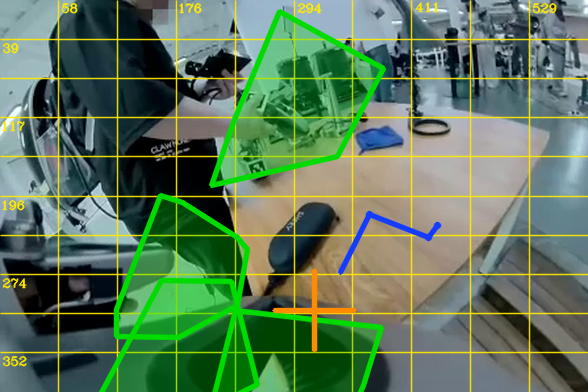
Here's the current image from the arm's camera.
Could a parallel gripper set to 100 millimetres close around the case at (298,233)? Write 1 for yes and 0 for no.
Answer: 1
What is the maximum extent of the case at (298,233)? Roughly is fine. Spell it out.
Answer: One hundred seventy-one millimetres
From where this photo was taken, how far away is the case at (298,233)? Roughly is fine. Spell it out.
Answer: Three hundred thirty-one millimetres
